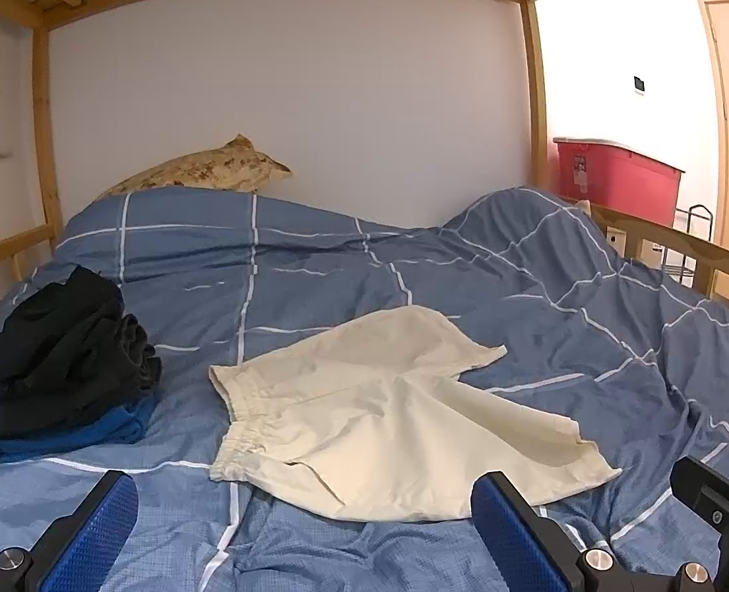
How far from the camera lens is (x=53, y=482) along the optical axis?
0.934 ft

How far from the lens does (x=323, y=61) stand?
1.277 meters

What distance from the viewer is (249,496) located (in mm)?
315

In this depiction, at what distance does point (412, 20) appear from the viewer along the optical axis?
1279mm

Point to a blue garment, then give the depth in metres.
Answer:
[58, 441], 0.335 metres

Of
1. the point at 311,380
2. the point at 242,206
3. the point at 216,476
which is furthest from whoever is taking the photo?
the point at 242,206

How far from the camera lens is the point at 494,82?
139.7 centimetres

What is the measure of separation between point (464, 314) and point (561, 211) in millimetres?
646

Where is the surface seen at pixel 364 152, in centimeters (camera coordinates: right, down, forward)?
(1.2, -51.4, 139.1)

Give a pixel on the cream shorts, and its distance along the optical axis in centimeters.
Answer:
[393,418], 42.4 centimeters

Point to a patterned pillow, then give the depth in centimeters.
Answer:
(203, 167), 101.9 centimeters

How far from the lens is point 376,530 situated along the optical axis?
287 millimetres

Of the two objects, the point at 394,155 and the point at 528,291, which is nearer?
the point at 528,291

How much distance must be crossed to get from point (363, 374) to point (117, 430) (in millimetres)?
306

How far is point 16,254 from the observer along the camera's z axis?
0.938m

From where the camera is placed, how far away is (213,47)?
3.877ft

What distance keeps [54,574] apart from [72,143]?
1.643 m

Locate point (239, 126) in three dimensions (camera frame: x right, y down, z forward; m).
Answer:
(-0.408, -0.607, 1.284)

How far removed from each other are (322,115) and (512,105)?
2.472 ft

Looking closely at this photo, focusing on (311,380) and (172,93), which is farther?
(172,93)
